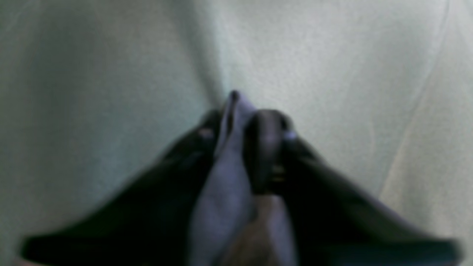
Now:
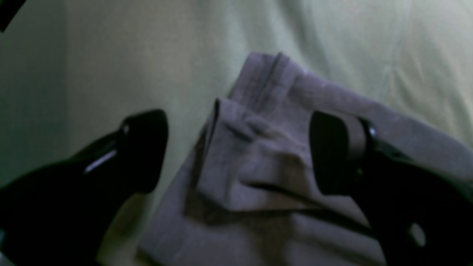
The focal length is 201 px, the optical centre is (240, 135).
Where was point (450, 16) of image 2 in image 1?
[452, 167]
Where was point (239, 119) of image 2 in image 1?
moved
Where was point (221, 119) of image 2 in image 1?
moved
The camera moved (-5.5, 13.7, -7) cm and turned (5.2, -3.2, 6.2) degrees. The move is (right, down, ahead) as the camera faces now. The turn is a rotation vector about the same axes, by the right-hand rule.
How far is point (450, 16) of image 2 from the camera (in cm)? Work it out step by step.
In image 1: (452, 167)
Lens distortion: too large to triangulate
Depth by eye ≈ 19.6 cm
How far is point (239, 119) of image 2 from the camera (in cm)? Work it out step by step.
In image 1: it moved, so can't triangulate
Depth by eye ≈ 13.1 cm
